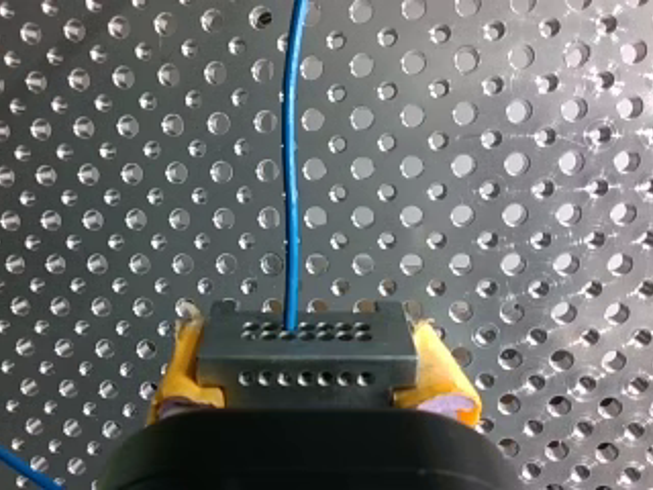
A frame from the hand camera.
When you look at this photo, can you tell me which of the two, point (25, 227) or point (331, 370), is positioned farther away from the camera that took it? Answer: Point (25, 227).
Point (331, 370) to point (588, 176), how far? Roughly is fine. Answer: 17 centimeters.
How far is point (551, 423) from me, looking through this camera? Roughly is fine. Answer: 26 centimeters.
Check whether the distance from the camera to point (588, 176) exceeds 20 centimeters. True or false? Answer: True.
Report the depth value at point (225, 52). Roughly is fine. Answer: 25 centimeters.
